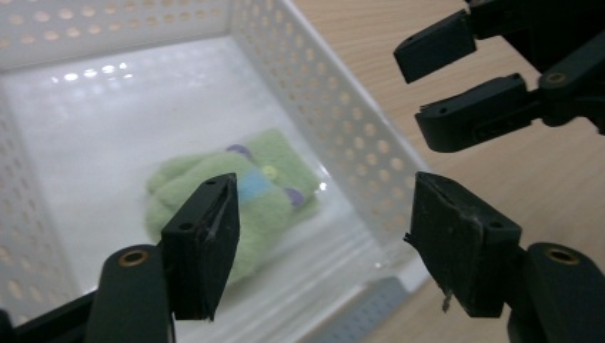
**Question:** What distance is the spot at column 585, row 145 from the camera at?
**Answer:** 0.408 m

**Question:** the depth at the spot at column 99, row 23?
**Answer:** 0.241 m

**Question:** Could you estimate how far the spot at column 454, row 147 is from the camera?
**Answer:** 0.132 m

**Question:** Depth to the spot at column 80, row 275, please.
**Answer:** 0.181 m

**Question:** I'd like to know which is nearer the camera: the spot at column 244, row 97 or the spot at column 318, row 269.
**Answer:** the spot at column 318, row 269

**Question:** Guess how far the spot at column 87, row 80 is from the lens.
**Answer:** 0.244 m

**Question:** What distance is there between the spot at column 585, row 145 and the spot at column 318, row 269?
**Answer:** 0.424 m

